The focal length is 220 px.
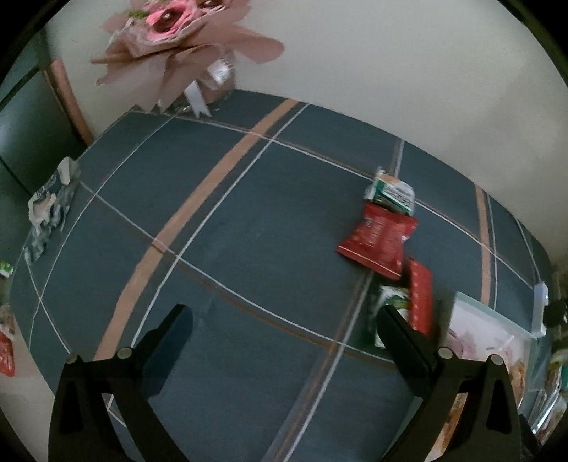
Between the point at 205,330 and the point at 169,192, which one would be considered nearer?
the point at 205,330

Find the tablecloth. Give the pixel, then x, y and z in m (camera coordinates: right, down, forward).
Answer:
(249, 220), at (-0.038, -0.026, 0.243)

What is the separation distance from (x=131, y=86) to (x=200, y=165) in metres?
0.174

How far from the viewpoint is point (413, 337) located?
0.242 feet

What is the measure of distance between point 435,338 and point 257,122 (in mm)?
404

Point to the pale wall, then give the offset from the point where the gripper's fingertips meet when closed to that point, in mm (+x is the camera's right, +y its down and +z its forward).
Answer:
[391,71], offset (179, -321, 112)

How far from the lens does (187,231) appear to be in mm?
234

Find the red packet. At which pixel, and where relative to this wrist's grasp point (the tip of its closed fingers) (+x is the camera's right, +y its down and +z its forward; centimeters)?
[380,238], offset (9.9, -4.0, 7.5)

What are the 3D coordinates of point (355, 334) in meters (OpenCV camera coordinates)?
(0.071, 0.089, 0.194)

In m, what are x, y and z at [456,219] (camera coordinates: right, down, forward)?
(0.271, -0.039, 0.260)

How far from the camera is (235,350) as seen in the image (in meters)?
0.183

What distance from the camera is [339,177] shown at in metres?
0.277

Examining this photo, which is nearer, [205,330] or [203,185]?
[205,330]

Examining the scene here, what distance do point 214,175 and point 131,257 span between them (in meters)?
0.151

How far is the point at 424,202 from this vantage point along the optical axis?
0.269m

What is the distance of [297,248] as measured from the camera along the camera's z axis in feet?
0.757

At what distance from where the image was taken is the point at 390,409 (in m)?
0.156

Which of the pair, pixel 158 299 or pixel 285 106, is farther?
pixel 285 106

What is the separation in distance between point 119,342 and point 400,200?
368mm

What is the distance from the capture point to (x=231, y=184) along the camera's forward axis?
26.6 cm
